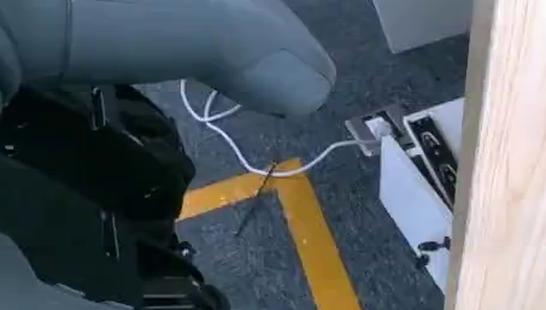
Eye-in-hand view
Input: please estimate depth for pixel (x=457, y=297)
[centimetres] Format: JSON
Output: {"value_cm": 31.6}
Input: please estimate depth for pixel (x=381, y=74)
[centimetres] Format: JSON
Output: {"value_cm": 112.5}
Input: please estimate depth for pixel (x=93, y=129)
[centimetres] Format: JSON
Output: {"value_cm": 39.4}
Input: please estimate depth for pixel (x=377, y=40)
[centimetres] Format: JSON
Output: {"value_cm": 121.2}
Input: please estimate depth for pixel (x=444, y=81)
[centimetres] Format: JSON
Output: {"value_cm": 107.8}
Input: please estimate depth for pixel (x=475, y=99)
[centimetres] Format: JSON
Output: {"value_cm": 21.5}
